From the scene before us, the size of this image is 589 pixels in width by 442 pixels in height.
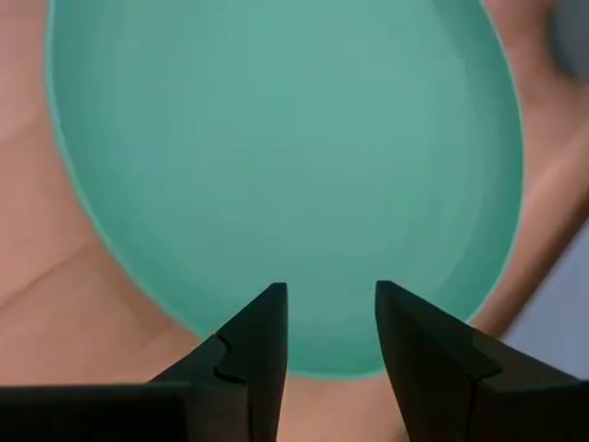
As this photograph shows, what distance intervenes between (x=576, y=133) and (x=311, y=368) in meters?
0.318

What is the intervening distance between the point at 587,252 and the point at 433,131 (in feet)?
0.608

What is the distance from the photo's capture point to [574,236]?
0.316m

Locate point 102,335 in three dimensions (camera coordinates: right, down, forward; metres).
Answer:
(-0.078, 0.047, 0.160)

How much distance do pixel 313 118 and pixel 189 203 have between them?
84 millimetres

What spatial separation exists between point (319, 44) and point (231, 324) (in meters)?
0.188

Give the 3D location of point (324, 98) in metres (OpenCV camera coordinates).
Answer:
(0.017, -0.067, 0.220)

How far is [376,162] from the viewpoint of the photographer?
23.3cm

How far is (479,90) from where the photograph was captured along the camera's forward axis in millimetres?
247

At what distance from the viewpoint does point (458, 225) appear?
0.802ft

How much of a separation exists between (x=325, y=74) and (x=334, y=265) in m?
0.106

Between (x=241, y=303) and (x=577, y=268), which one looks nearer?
(x=241, y=303)

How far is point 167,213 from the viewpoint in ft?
0.560

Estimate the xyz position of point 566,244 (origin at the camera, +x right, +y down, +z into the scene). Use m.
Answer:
(0.216, 0.019, 0.314)

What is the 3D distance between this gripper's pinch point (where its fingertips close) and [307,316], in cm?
9.2

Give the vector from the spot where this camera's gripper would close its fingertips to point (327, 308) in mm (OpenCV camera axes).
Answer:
(7, 25, 94)

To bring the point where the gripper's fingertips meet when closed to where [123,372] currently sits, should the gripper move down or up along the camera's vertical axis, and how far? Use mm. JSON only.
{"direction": "down", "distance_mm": 42}

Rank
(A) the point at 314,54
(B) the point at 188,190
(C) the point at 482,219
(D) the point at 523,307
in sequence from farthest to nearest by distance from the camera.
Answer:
(D) the point at 523,307, (C) the point at 482,219, (A) the point at 314,54, (B) the point at 188,190

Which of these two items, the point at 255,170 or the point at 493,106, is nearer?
the point at 255,170

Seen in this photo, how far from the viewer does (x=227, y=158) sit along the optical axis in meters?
0.190

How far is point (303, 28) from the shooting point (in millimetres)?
219

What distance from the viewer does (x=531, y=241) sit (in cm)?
29.4

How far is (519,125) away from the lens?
242 millimetres

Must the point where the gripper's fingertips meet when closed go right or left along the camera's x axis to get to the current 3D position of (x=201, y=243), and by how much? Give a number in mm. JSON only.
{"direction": "left", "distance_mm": 51}

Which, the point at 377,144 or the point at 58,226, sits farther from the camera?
the point at 377,144

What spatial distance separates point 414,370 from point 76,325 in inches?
5.31

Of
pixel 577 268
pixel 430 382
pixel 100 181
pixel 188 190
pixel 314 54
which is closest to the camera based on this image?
pixel 430 382
